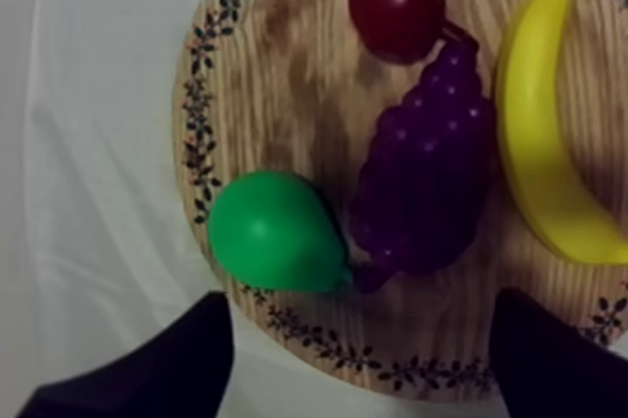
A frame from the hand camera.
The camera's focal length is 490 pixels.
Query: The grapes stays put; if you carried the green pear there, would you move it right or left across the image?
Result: right
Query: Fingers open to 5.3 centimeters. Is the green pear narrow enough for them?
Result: no
